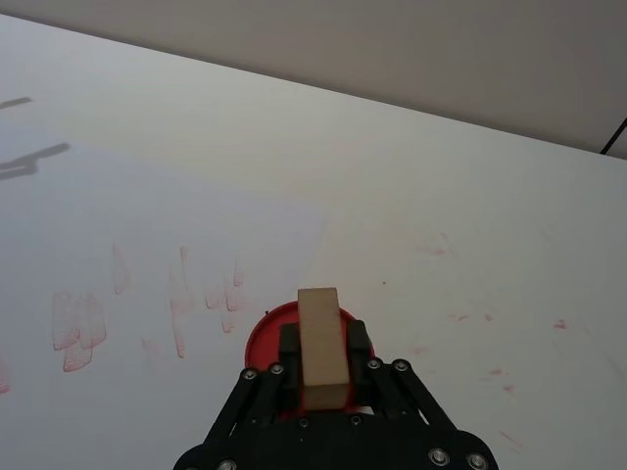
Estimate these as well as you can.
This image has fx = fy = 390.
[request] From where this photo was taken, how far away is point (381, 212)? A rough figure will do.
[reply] around 283 millimeters
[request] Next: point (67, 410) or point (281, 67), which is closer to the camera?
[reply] point (67, 410)
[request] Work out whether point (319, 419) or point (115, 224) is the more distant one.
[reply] point (115, 224)
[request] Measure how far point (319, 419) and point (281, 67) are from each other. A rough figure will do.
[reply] around 378 millimeters
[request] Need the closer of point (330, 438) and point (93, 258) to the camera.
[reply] point (330, 438)
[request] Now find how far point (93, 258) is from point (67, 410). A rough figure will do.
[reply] around 89 millimeters
